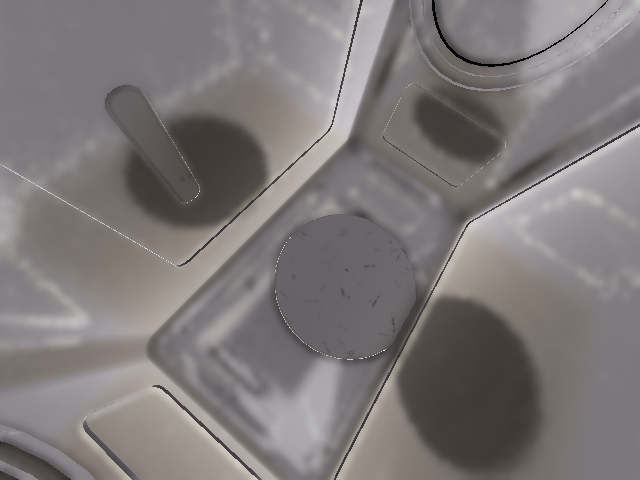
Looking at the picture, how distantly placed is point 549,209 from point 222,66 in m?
0.21

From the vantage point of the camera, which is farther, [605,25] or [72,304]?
[605,25]

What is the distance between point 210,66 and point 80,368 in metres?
0.16

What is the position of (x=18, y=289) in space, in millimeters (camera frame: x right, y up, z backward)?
(-106, -17, -81)

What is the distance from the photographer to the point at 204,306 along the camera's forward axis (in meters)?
0.21

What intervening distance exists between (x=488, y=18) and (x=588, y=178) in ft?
0.41

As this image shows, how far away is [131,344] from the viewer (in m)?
0.17

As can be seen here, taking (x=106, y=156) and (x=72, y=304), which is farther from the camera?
(x=72, y=304)

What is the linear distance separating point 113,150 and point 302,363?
201 millimetres

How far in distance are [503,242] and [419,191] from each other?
0.435ft

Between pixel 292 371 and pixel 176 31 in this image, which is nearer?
pixel 176 31

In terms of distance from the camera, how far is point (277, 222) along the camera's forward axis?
0.25 meters

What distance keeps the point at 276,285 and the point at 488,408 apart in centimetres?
17.3

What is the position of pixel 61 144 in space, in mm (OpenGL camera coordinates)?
(-74, 27, -66)

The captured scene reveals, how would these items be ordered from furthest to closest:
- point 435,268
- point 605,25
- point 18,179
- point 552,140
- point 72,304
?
point 435,268 > point 552,140 > point 605,25 > point 72,304 > point 18,179

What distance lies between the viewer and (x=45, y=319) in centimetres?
9.7

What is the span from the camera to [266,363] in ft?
0.67

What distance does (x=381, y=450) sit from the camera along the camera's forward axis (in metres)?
0.14

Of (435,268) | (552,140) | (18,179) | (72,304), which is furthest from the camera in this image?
(435,268)

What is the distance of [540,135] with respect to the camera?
18.6 centimetres

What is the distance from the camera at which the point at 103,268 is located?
10.6 centimetres

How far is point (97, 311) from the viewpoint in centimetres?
12.0

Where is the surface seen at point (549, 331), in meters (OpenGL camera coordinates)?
(0.103, -0.041, -0.103)
